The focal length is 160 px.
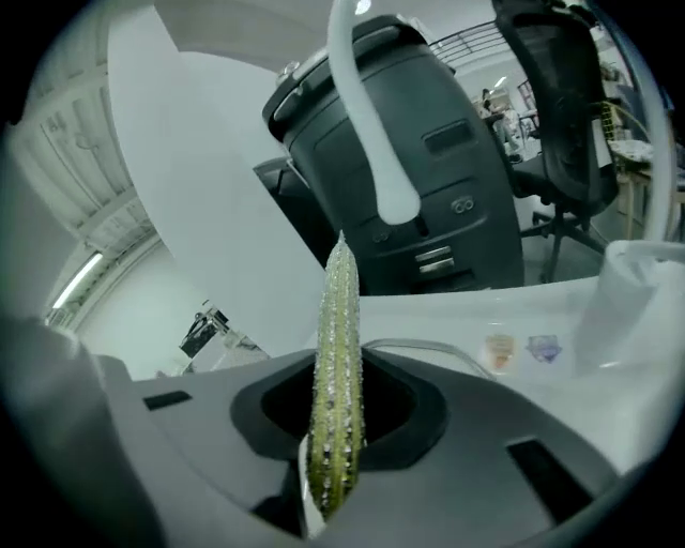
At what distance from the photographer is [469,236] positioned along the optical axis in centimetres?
36.0

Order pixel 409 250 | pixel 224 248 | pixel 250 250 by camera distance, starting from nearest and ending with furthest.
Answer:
pixel 224 248
pixel 250 250
pixel 409 250

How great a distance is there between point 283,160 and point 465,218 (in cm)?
86.8

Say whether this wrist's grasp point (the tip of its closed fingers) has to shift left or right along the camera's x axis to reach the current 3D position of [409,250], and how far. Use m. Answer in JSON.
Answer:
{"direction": "right", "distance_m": 0.201}

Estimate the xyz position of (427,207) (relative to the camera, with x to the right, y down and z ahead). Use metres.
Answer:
(0.213, -0.157, 0.364)

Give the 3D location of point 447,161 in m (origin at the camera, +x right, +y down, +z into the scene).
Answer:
(0.239, -0.247, 0.288)

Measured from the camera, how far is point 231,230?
279 millimetres

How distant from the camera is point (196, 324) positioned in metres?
1.057

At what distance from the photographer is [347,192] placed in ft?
1.389

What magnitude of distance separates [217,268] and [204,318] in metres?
1.340

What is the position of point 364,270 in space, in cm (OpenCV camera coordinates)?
(7.7, 0.2, 56.5)

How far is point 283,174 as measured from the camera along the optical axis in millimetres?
692

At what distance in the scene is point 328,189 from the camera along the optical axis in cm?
44.6

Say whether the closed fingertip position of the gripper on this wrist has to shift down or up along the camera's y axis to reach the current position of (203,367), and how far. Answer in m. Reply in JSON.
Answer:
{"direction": "down", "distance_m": 0.496}

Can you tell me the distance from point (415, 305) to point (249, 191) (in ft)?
1.334

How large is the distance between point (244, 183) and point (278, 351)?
0.378m

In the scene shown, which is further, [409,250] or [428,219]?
[409,250]

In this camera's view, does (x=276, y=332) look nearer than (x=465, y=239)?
Yes

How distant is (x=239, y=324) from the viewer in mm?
267

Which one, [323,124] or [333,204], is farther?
[333,204]

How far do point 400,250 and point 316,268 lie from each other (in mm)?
250

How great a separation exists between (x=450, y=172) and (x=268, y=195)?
43.0cm

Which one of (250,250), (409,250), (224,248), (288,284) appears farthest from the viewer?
(409,250)

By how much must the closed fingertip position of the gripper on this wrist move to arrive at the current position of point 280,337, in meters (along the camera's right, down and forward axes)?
(-0.126, 0.093, 0.214)

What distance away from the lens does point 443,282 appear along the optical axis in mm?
454

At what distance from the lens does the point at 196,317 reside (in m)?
1.143

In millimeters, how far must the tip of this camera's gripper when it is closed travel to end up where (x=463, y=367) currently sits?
169
